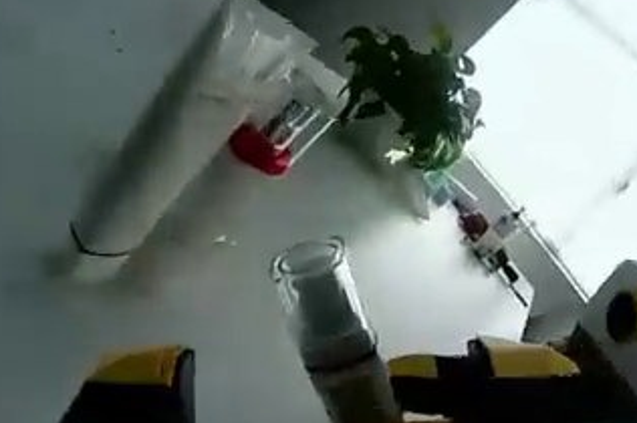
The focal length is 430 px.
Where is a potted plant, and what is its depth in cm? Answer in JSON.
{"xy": [412, 85], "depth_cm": 92.5}
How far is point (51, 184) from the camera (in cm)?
24.1
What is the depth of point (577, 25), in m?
2.189
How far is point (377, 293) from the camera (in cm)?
50.6
